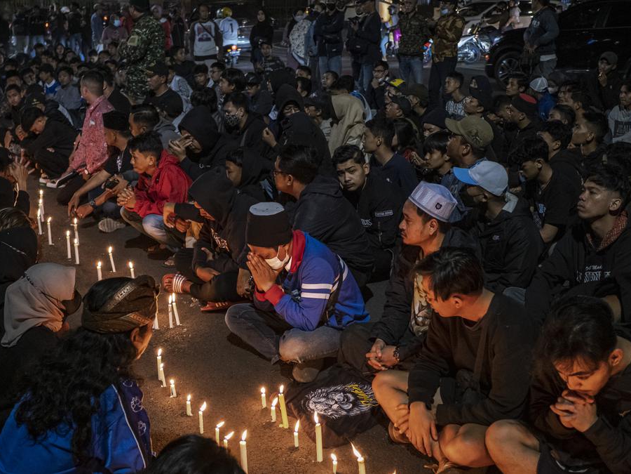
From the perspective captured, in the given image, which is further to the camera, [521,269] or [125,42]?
[125,42]

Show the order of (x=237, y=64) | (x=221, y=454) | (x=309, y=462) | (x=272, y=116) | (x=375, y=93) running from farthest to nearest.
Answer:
(x=237, y=64), (x=375, y=93), (x=272, y=116), (x=309, y=462), (x=221, y=454)

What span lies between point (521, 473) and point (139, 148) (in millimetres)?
5444

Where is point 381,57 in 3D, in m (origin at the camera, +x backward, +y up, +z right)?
(-14.58, 3.77, 1.37)

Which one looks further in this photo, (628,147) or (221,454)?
(628,147)

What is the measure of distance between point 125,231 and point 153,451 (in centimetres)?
469

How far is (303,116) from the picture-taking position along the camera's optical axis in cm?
869

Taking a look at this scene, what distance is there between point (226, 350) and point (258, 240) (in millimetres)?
1449

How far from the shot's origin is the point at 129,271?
7567mm

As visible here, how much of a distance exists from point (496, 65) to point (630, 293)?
1327 cm

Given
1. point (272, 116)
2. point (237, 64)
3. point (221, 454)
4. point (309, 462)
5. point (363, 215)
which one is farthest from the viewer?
point (237, 64)

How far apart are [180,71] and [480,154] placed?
9127mm

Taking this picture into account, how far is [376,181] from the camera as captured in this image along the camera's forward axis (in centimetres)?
686

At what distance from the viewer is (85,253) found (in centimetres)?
813

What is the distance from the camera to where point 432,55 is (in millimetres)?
13235

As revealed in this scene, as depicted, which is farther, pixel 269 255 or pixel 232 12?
pixel 232 12

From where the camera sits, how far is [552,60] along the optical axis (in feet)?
45.8

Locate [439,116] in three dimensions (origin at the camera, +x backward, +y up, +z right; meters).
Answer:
(-8.89, 1.54, 1.58)

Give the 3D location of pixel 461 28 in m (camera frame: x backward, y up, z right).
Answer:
(-13.22, 3.95, 2.77)

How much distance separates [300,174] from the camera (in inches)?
247

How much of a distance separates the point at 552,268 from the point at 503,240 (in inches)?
18.0

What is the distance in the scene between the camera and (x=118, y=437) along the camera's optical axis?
10.1ft

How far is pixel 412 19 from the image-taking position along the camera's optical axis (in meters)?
13.5
